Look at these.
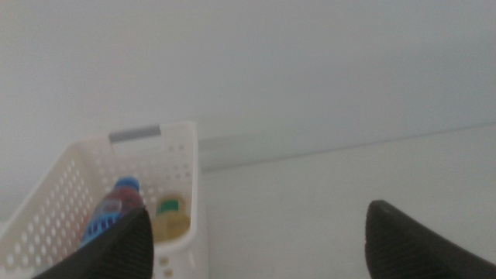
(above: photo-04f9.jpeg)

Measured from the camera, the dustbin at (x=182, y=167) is 53.4 cm away.
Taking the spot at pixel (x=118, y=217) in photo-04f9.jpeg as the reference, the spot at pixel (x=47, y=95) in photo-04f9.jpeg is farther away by 17.1 cm.
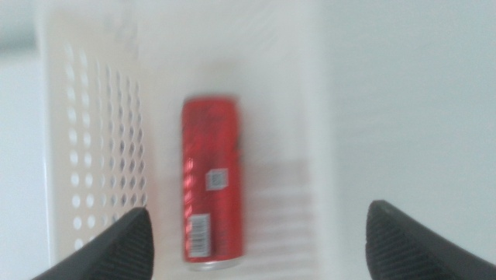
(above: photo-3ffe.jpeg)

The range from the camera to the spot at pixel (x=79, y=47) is 26.7 cm.
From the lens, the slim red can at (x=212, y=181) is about 26.9 cm away.
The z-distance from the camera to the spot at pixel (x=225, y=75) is 34.5 cm.
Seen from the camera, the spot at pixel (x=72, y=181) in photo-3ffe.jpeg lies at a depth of 24.8 cm.
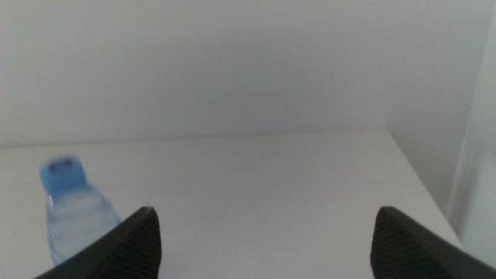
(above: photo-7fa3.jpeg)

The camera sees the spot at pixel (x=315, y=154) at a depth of 57.5 cm.
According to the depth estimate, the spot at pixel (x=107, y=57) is 60.1 cm from the camera.
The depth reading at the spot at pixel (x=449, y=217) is 72.5 cm.
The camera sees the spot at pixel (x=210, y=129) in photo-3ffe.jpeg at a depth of 27.3 cm.
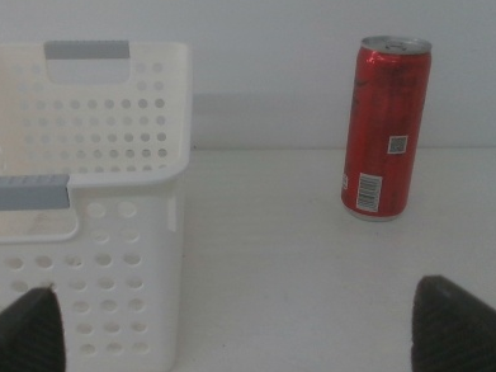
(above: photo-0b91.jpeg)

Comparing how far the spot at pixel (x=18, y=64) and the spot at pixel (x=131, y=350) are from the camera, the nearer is the spot at pixel (x=131, y=350).
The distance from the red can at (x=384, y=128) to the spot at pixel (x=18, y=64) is 31.4 cm.
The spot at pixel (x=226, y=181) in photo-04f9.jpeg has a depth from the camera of 62.1 cm.
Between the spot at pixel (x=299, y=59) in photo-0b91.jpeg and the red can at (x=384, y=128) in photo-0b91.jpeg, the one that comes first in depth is the red can at (x=384, y=128) in photo-0b91.jpeg.
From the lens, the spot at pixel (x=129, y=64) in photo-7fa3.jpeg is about 60.6 cm away.
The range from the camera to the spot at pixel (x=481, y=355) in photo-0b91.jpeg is 9.3 cm.
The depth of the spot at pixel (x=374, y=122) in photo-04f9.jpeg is 65.4 cm.
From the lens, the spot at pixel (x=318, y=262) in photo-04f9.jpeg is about 43.6 cm away.
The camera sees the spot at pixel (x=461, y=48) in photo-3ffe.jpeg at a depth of 33.9 cm.
